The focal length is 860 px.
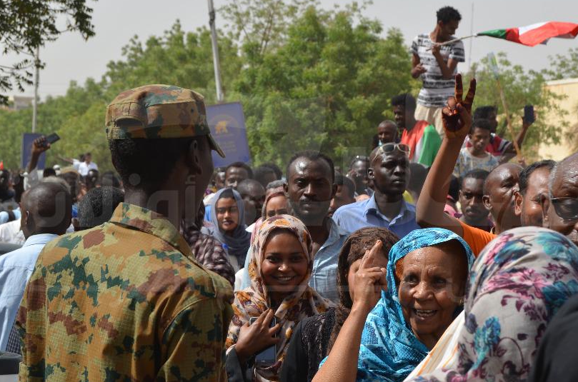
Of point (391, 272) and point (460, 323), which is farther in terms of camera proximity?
point (391, 272)

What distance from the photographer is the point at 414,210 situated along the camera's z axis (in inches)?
228

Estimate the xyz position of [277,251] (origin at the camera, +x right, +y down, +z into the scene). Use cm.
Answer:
(-6, 31, 433)

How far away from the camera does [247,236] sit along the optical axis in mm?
7014

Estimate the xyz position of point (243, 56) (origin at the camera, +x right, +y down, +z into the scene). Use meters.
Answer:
(-1.86, -5.58, 35.80)

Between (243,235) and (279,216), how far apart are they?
8.25 ft

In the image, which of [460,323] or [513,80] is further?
[513,80]

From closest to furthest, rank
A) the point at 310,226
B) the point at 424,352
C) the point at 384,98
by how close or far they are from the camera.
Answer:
the point at 424,352, the point at 310,226, the point at 384,98

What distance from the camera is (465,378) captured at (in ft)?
6.72

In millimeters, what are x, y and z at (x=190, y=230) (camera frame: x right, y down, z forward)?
(-675, 274, 5911)

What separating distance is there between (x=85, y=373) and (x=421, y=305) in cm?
139

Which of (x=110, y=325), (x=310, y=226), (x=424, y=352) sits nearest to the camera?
(x=110, y=325)

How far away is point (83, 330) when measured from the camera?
2.40 m

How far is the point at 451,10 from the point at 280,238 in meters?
6.17

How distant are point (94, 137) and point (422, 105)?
47403 mm

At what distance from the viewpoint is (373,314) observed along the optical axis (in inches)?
136

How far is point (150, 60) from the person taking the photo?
52.6 metres

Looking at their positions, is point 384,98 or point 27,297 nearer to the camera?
point 27,297

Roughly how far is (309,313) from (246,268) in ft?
2.05

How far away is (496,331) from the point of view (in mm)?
1949

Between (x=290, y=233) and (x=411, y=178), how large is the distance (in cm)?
288

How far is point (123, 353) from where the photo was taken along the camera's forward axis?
233 cm

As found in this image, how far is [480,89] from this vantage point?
45410 mm
